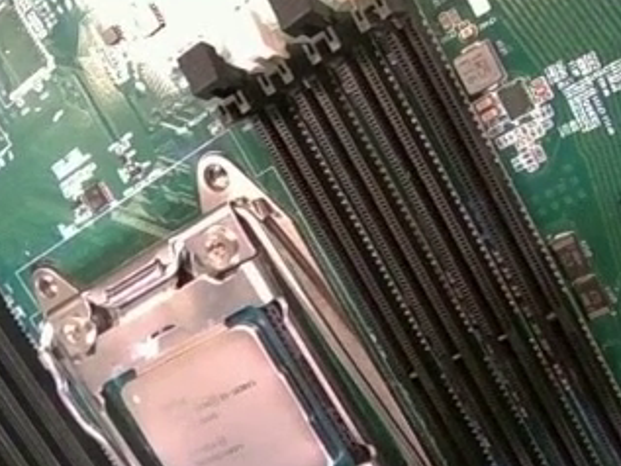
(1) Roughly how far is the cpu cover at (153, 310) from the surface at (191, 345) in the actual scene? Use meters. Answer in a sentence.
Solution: distance from the cpu cover at (153, 310) to the surface at (191, 345) is roughly 0.011 meters
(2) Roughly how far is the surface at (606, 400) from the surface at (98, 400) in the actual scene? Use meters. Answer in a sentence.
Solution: distance from the surface at (606, 400) to the surface at (98, 400) is roughly 0.116 meters
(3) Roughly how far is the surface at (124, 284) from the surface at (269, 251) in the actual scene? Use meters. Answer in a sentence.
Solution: distance from the surface at (124, 284) to the surface at (269, 251) is roughly 0.037 meters
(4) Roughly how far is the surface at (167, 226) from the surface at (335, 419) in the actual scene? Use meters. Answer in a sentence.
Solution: distance from the surface at (167, 226) to the surface at (335, 419) is roughly 0.055 meters
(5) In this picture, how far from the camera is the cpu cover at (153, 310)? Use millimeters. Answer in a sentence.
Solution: From the viewpoint of this photo, the cpu cover at (153, 310) is 170 millimeters away.
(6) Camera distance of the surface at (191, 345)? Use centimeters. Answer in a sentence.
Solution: The camera is separated from the surface at (191, 345) by 16.7 centimeters.
